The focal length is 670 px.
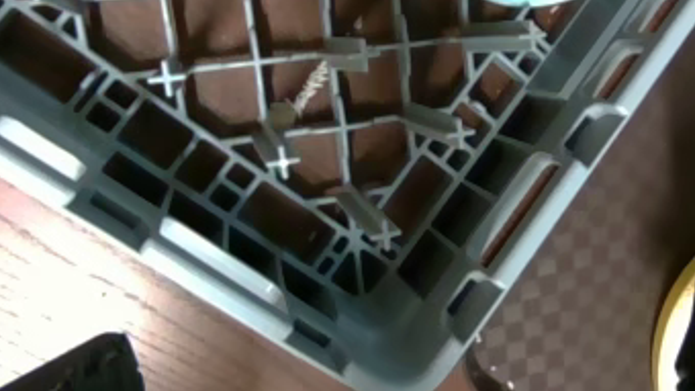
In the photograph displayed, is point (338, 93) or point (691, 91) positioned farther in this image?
point (691, 91)

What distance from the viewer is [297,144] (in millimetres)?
350

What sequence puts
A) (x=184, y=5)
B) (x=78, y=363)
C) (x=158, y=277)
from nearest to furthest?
(x=78, y=363)
(x=184, y=5)
(x=158, y=277)

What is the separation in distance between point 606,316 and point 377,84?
213mm

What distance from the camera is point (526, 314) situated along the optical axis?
405 millimetres

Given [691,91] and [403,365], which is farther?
[691,91]

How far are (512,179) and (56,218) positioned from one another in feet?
0.727

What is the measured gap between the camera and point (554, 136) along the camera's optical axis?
0.312 meters

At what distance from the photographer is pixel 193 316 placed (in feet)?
1.201

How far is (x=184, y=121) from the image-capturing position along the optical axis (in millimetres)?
326

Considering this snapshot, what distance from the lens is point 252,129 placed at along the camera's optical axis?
347 millimetres

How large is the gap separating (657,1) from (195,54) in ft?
0.770

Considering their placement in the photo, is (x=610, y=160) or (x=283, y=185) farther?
(x=610, y=160)

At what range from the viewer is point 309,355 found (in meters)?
0.270

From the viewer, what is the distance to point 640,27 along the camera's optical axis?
31.7cm

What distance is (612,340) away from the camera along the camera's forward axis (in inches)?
16.60

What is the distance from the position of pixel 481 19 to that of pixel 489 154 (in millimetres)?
75

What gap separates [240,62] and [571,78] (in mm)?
168

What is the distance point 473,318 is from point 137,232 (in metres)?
0.143

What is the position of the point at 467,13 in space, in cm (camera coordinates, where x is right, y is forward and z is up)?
(6.5, 34.9, 9.9)

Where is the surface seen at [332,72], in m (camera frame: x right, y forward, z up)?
(-0.007, 0.343, 0.063)

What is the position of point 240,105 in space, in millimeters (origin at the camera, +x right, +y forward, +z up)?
(-53, 343, 46)

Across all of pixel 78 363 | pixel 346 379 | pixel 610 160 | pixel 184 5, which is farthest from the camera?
pixel 610 160
